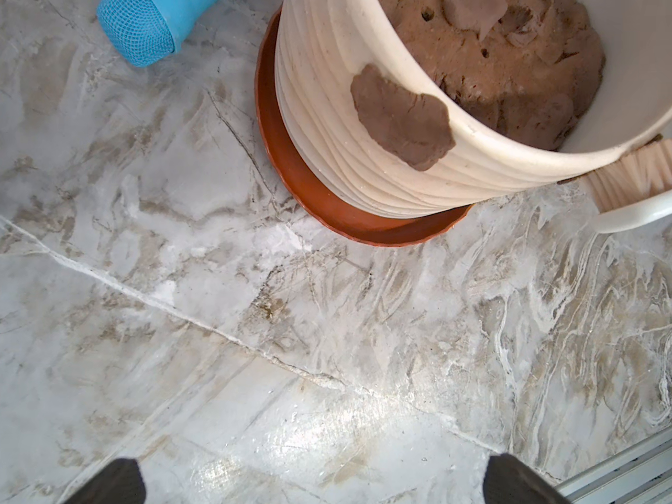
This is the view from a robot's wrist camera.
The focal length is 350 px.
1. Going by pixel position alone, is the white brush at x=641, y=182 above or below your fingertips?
above
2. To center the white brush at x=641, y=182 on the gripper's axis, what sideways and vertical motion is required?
right 14.2 centimeters / up 5.3 centimeters
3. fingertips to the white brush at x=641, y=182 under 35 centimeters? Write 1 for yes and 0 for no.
1
